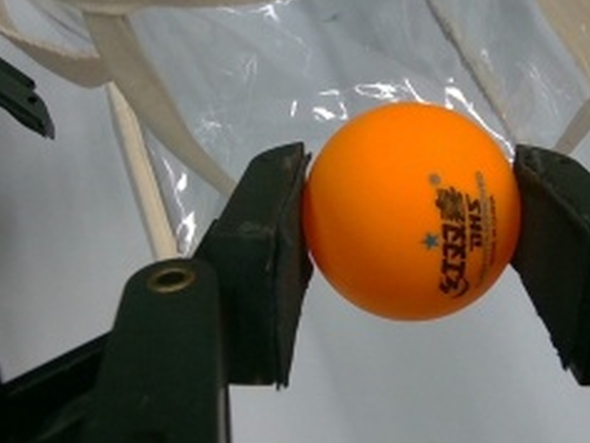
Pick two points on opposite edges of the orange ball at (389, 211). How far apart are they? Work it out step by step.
True size ≈ 3.5 cm
Endpoints: (304, 211), (519, 211)
Size in the image = 519 − 304 = 215 px
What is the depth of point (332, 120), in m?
0.355
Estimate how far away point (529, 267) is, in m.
0.090
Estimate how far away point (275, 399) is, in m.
0.261
